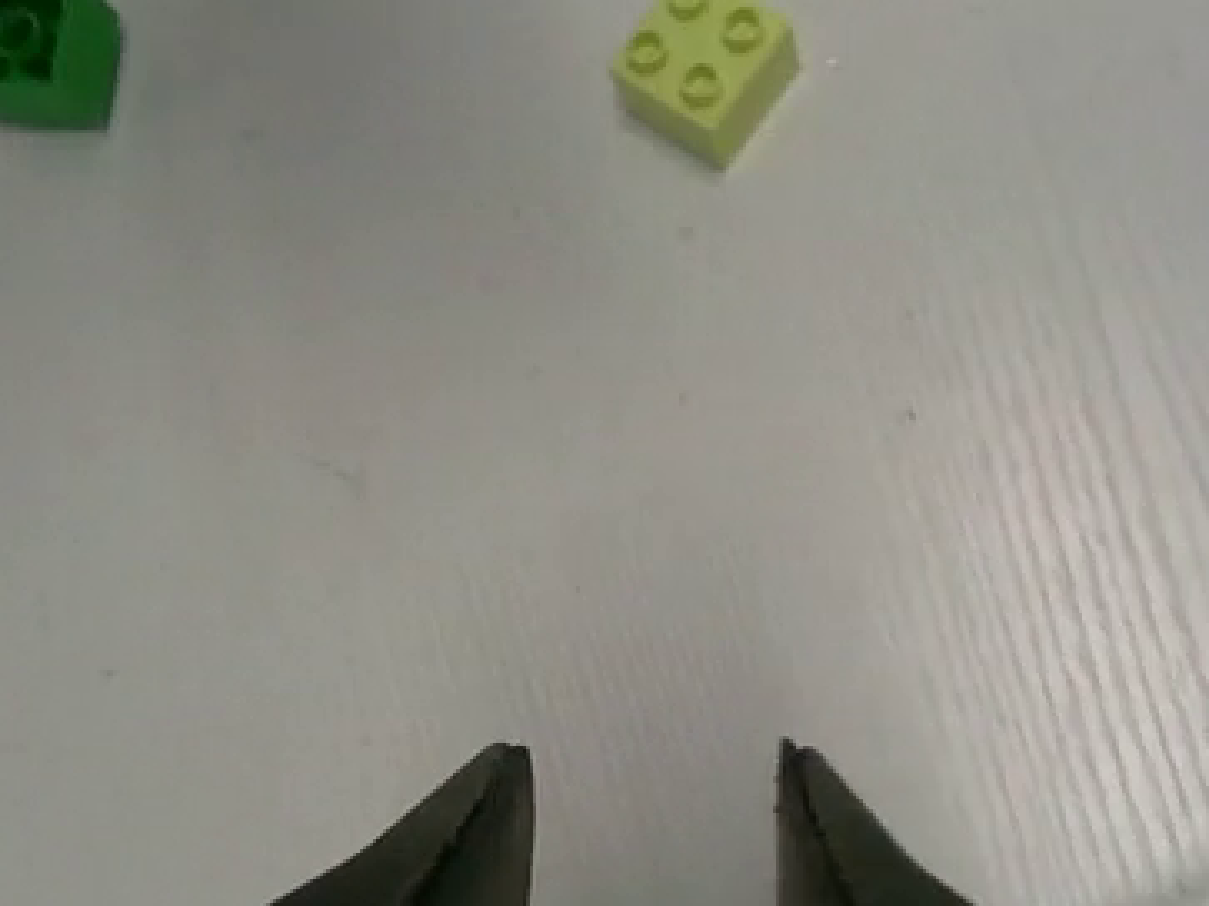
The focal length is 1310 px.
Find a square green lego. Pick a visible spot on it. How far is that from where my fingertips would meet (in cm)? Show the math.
Where the fingertips would meet: pixel (651, 778), depth ≈ 14.9 cm
Square green lego: pixel (701, 71), depth ≈ 29.6 cm
Forward = object depth - fingertip depth = 29.6 - 14.9 = 14.7 cm
Right of the fingertips ≈ 0.5 cm
Down from the fingertips ≈ -14.4 cm
Distance = √(forward² + right² + down²) = √(14.7² + 0.5² + (-14.4)²) = 20.6 cm
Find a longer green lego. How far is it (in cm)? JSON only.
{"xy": [34, 64], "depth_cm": 33.6}
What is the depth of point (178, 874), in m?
0.316
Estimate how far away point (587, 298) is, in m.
0.316
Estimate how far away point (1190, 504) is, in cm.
28.4
